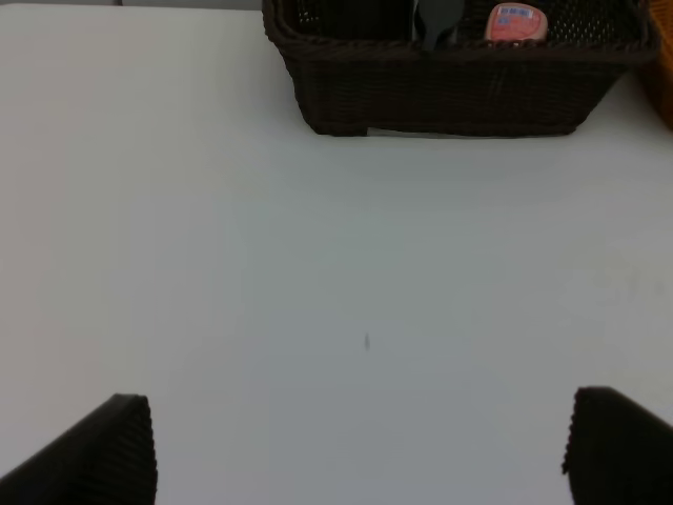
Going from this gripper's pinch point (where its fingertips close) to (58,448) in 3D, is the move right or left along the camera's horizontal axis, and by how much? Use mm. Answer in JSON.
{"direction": "left", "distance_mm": 46}

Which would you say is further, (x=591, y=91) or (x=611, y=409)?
(x=591, y=91)

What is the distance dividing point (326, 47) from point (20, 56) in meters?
0.29

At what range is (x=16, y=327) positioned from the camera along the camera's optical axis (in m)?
0.39

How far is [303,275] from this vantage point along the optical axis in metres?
0.43

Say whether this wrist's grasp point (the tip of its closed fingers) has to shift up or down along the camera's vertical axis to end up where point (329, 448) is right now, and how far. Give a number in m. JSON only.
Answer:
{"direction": "down", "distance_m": 0.078}

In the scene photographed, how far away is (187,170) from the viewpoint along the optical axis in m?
0.48

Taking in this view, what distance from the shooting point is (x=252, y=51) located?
57.6 centimetres

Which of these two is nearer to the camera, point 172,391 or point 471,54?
point 172,391

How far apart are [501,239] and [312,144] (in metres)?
0.16

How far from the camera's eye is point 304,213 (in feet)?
1.52

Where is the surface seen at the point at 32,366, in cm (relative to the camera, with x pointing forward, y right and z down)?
(37.8, -18.1, 6.5)

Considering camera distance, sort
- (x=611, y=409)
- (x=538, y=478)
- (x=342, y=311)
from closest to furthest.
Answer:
(x=611, y=409)
(x=538, y=478)
(x=342, y=311)

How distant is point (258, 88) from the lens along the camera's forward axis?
0.55 meters

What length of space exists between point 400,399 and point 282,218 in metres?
0.16

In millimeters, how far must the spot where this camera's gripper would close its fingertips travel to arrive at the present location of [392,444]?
251

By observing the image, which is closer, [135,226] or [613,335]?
[613,335]

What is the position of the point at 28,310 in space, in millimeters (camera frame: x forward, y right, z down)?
(400, -194, 34)

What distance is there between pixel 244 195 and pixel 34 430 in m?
0.21

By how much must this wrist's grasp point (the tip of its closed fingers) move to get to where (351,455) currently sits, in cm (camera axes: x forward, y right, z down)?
(23.3, 0.2, 8.1)

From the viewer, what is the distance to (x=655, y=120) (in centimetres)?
55.0

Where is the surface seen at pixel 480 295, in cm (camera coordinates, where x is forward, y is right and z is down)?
(42.9, 9.3, 2.6)

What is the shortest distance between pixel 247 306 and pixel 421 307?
0.11 meters

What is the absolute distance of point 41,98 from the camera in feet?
1.71

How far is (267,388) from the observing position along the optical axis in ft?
1.24

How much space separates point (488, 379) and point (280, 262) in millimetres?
156

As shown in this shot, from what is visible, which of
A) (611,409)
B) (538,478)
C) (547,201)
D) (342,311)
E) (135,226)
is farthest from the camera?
(547,201)
